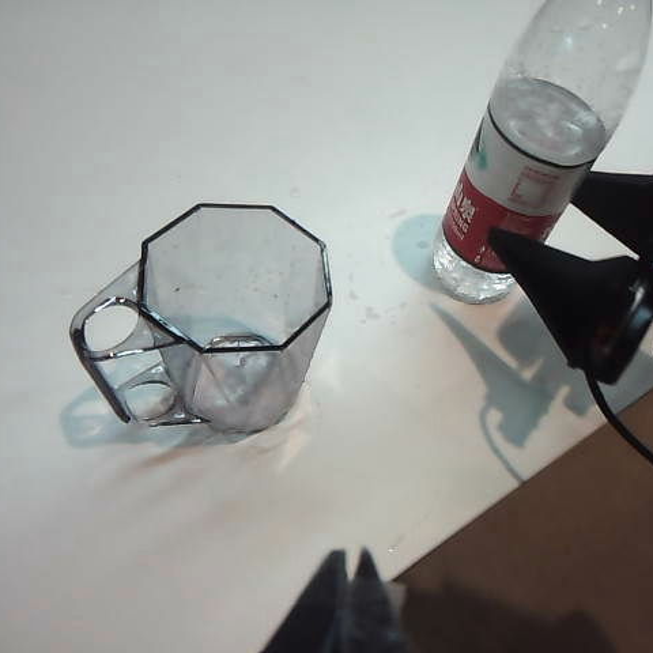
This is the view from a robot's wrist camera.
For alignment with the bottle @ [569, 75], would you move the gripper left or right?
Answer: Right.
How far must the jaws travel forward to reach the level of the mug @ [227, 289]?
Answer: 23.6 cm.
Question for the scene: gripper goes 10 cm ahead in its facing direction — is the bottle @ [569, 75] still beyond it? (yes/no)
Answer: Yes.
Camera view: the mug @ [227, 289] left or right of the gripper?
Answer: Left.
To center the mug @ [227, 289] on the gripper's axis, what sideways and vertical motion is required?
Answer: 9.1 cm left, 6.4 cm down.
